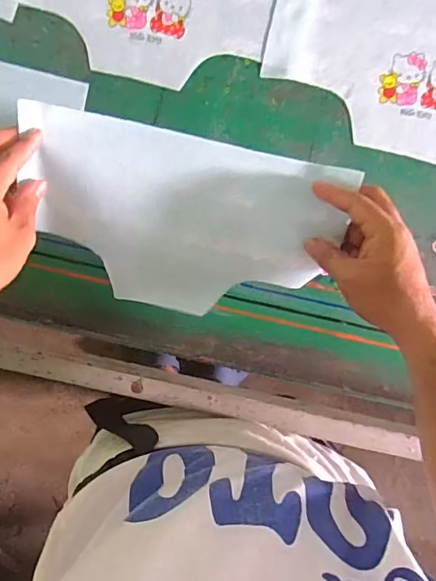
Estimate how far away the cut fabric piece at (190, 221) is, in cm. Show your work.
Edge pixels: (22, 169), (341, 241)
Physical span ~ 32.6 cm
Span in pixels = sqrt((341 - 22)**2 + (241 - 169)**2) = 327 px
Focal length ~ 470 px
Distance from the camera = focal length * physical span / span in pixels = 470 * 32.6 / 327 = 46.9 cm
